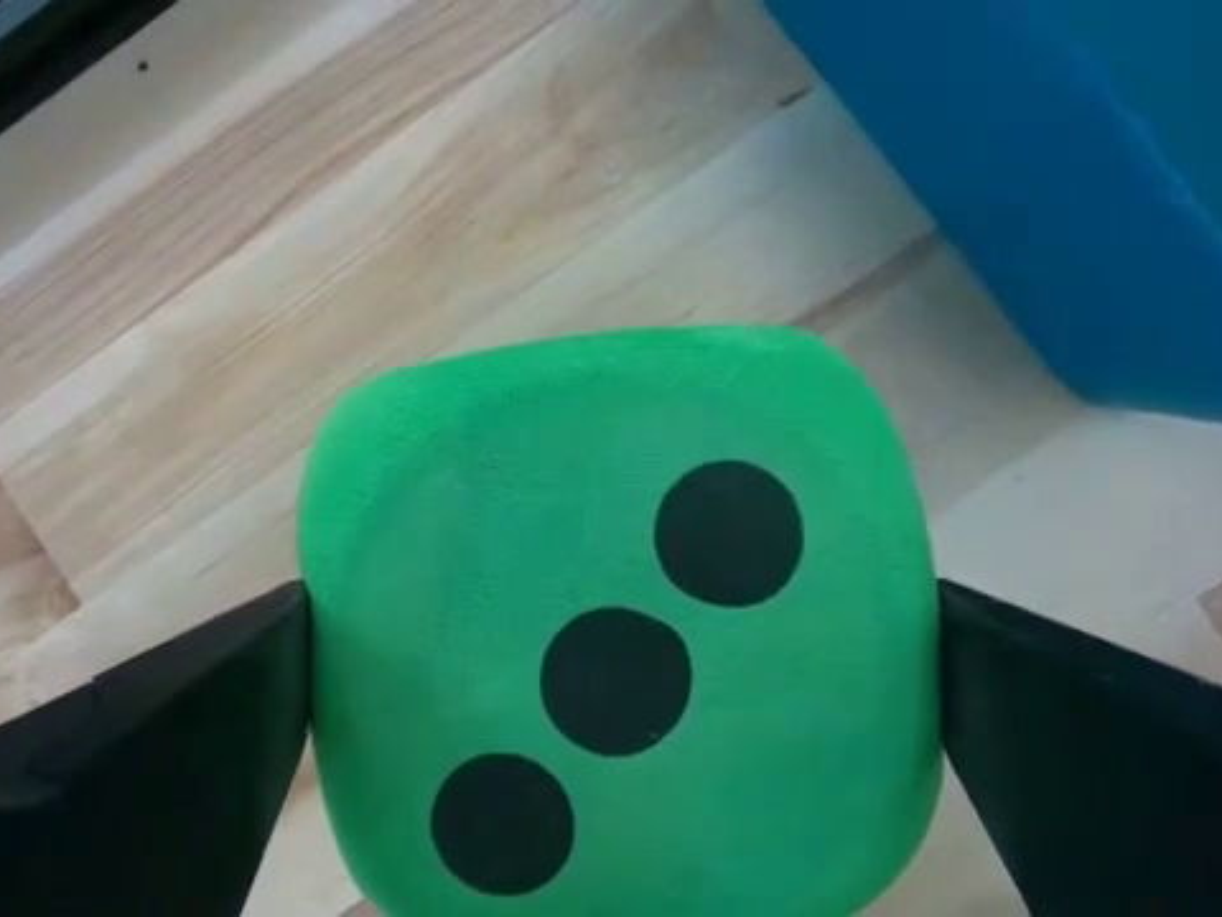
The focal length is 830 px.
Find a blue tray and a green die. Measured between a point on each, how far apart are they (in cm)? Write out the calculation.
Blue tray: pixel (1113, 136), depth: about 10.4 cm
Green die: pixel (617, 546), depth: about 9.6 cm
Difference across the image: about 8.3 cm
Depth difference = 10.4 - 9.6 = 0.8 cm
Distance = sqrt(difference across the image^2 + depth difference^2) = sqrt(8.3^2 + 0.8^2) = 8.3 cm
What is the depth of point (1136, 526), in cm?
16.9
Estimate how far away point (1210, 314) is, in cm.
11.0
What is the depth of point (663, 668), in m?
0.095
